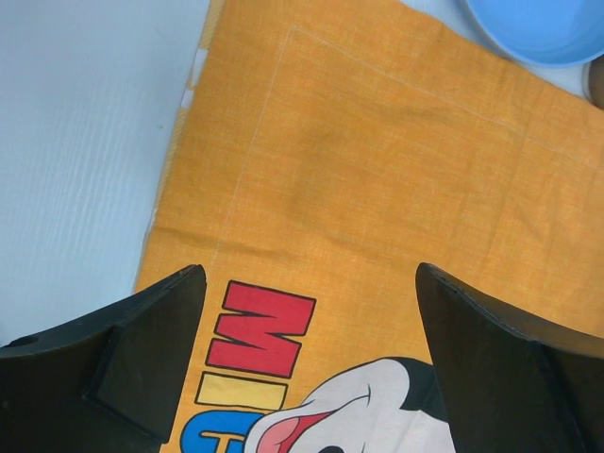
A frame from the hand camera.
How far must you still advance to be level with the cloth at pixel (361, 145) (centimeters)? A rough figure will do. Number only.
15
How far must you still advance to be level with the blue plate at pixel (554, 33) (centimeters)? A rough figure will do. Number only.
23
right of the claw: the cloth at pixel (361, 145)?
yes
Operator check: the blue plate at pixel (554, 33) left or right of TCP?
right
